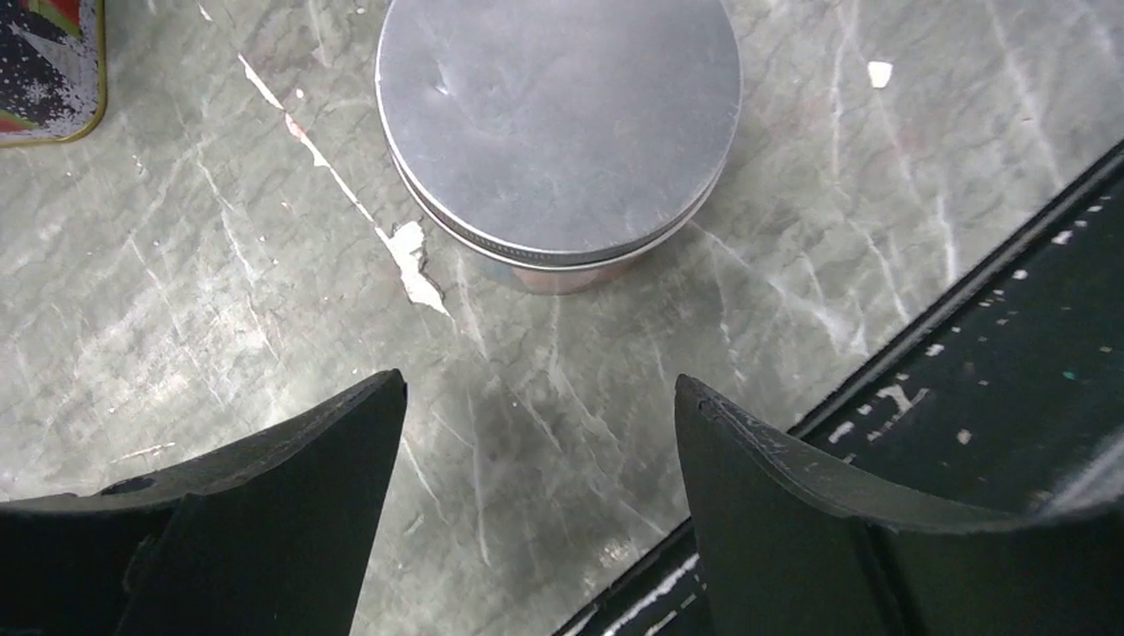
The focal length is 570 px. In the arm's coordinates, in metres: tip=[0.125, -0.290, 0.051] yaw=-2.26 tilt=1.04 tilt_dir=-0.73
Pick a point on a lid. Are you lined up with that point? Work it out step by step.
Lid: pixel (560, 105)
Where the gripper would land if lowered vertically: (535, 392)
Gap right in the image: about 0.004 m
Gap up in the image: about 0.061 m
Image right, in the arm's axes = (cos(yaw), sin(yaw)) = (cos(-2.26), sin(-2.26)) = (-0.636, -0.772)
Image up, in the arm's axes = (-sin(yaw), cos(yaw)) = (0.772, -0.636)
Move = gap right * image right + gap up * image up = 0.004 * (-0.636, -0.772) + 0.061 * (0.772, -0.636) = (0.045, -0.042) m
Goal = tip + move = (0.125, -0.290) + (0.045, -0.042) = (0.170, -0.332) m
Length of the move = sqrt(0.045^2 + (-0.042)^2) = 0.062 m
Lined up (within 0.02 m)? 0.062 >= 0.02, so no
